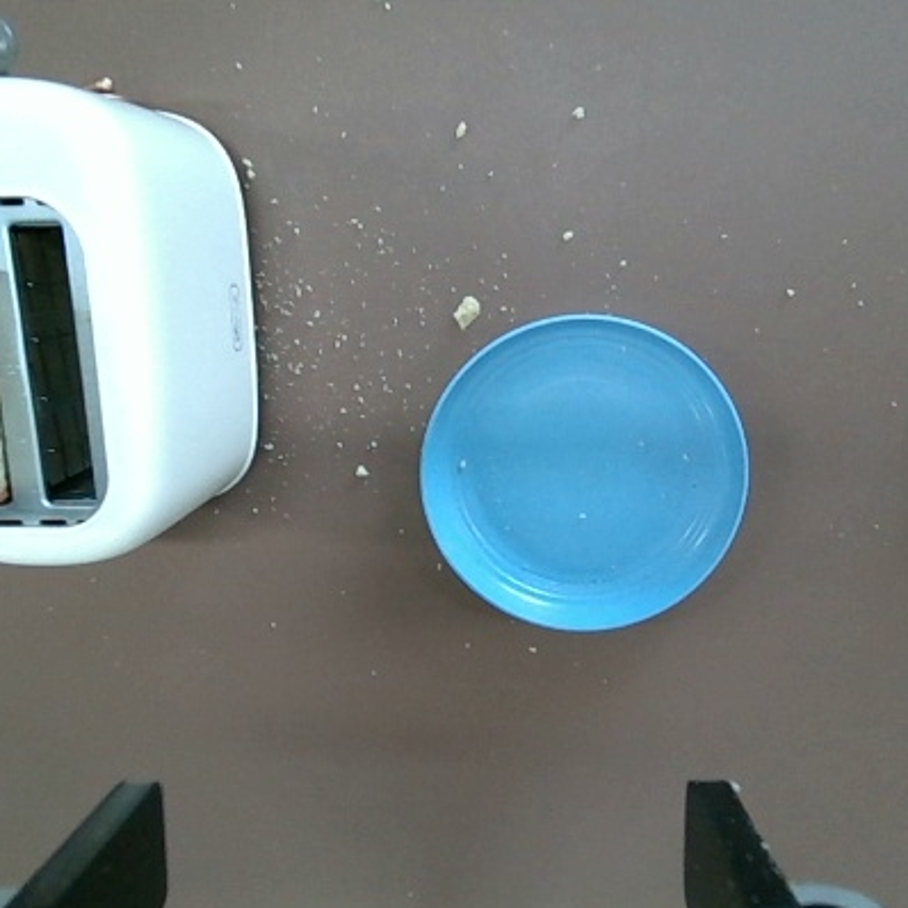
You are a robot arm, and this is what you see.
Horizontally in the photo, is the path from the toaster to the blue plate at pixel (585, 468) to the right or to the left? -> right
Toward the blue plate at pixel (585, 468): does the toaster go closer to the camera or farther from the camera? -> farther
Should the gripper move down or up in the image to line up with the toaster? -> up
